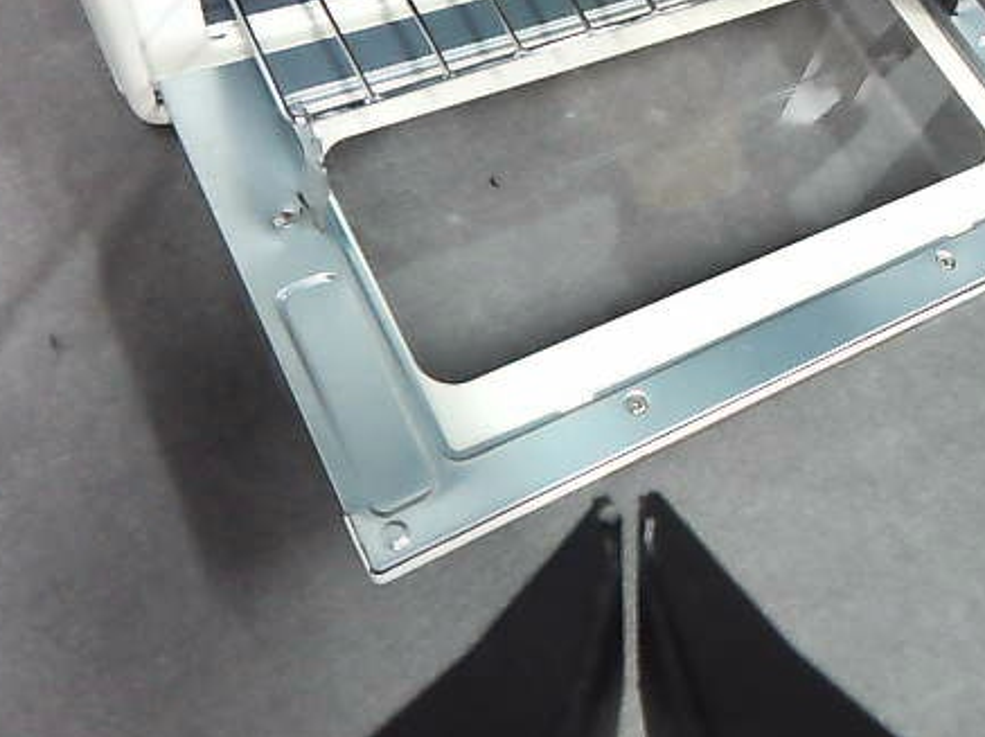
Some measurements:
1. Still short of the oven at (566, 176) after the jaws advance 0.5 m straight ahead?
no
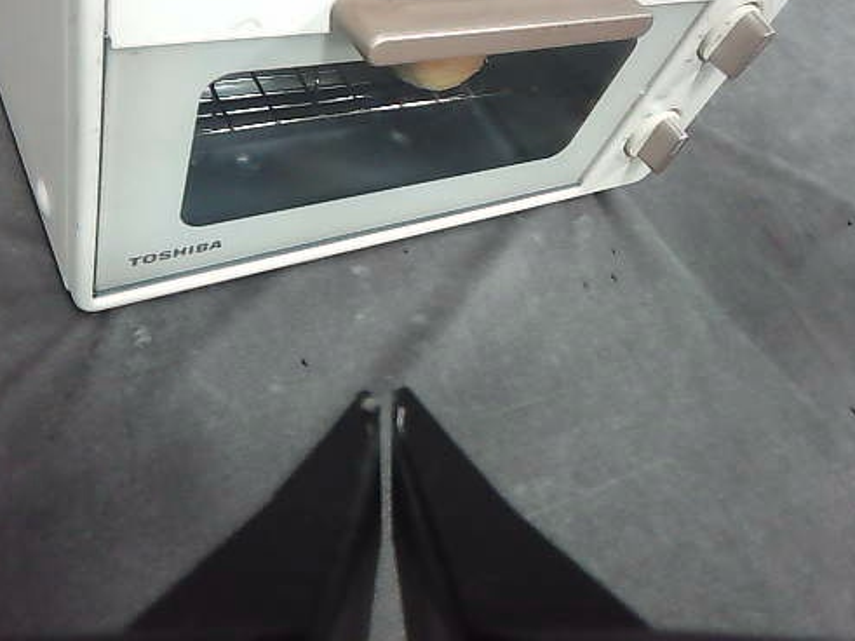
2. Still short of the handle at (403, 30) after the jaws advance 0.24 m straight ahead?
no
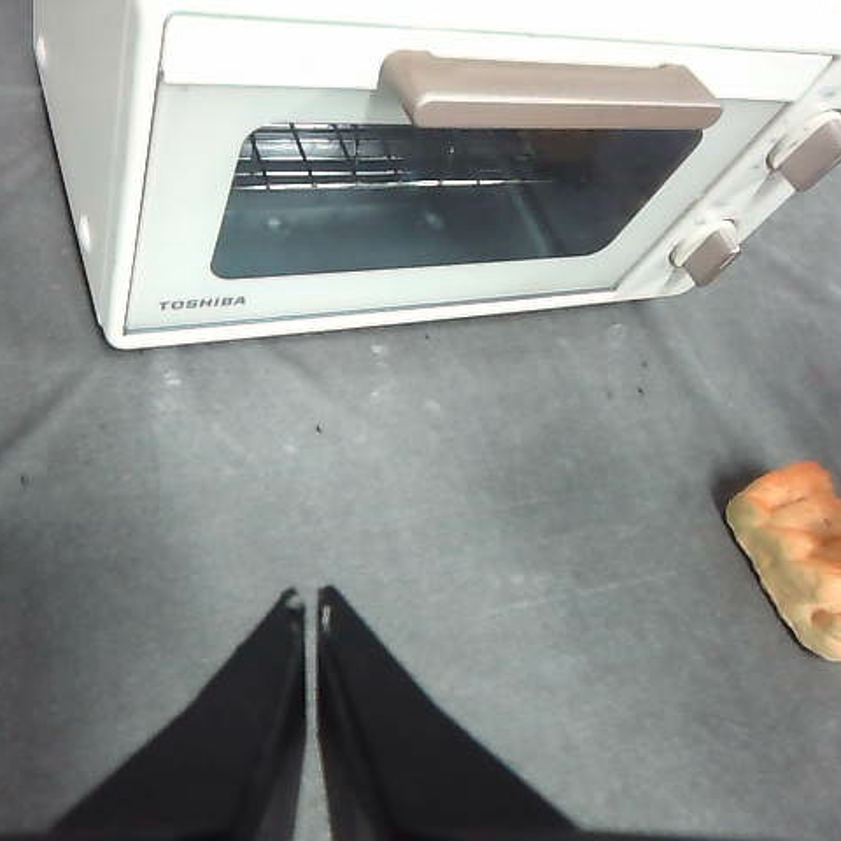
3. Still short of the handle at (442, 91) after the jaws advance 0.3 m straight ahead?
no
